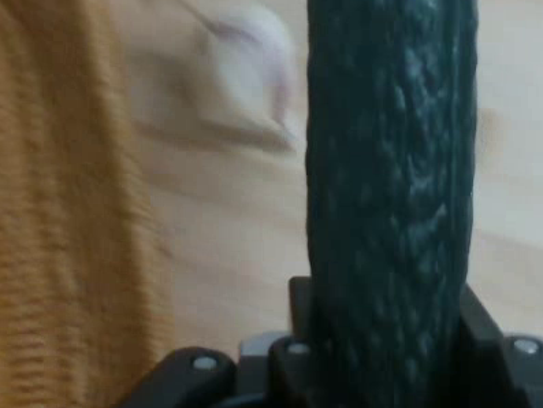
- Depth of pixel (220, 43) from the viewer?
- 31.1 cm
- Depth of pixel (178, 243) from the viewer?
- 34.7 cm
- Depth of pixel (398, 247) from the viewer?
- 14.2 cm
- Depth of pixel (338, 214) from the viewer?
- 14.4 cm
- Depth of pixel (520, 204) from the viewer?
- 34.4 cm
- Depth of pixel (330, 377) from the viewer?
- 12.4 cm
- How much distance lies between pixel (220, 43) and pixel (178, 243), point to point?
- 8.8 cm
